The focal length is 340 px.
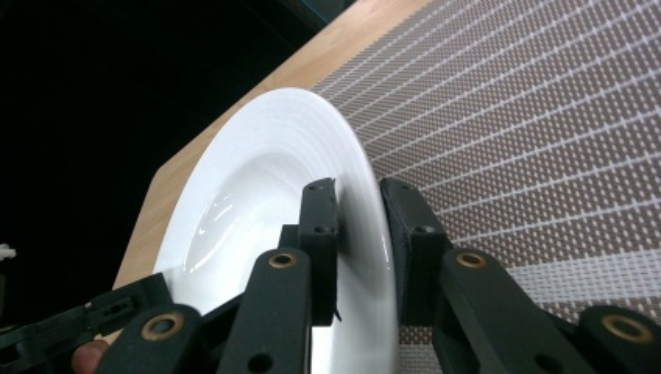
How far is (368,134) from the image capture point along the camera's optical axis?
0.185 meters

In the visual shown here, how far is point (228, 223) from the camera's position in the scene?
210 millimetres

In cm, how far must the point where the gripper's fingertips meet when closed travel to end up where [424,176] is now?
4.8

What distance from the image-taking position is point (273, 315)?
0.056 metres

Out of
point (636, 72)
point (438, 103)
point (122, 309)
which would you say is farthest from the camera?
point (122, 309)

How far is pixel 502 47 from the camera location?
141 millimetres

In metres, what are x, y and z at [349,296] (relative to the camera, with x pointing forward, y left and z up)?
(0.084, -0.005, -0.027)

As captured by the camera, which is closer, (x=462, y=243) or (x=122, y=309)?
(x=462, y=243)

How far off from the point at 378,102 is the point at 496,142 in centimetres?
7.9

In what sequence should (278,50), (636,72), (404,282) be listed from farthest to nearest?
(278,50)
(636,72)
(404,282)

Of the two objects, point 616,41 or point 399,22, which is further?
point 399,22

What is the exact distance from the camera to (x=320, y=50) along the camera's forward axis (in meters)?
0.270

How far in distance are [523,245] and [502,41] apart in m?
0.088

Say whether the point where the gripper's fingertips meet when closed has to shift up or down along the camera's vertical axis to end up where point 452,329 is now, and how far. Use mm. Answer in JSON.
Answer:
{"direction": "down", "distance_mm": 22}

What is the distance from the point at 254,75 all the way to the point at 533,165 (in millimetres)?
1336

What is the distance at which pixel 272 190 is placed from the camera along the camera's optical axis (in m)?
0.183

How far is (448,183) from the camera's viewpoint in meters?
0.136

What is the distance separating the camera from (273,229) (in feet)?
0.599

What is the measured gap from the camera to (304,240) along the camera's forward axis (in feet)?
0.246

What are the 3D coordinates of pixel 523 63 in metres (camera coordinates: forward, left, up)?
(0.131, -0.075, 0.048)

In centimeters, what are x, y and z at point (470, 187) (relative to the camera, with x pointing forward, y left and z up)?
(12.8, -5.3, 0.0)

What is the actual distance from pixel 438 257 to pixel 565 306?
49mm

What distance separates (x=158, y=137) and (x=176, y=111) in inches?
4.66

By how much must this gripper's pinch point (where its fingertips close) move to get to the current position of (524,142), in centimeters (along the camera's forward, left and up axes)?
(0.6, -6.0, 2.2)

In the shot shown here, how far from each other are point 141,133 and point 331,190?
4.108ft

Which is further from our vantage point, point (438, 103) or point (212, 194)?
point (212, 194)

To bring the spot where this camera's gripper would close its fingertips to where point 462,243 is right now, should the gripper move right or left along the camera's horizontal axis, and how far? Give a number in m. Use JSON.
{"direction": "right", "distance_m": 0.039}
